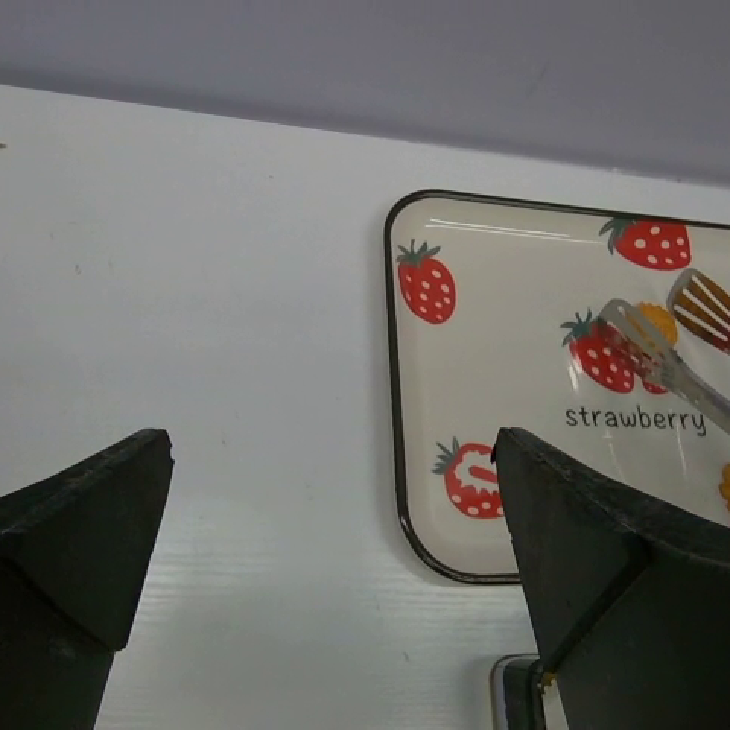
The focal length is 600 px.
TCP lateral offset to the tray at 495,280 (m): right 0.104
the tray at 495,280 forward offset from the jaw tips along the gripper's pointing direction (m): 0.232
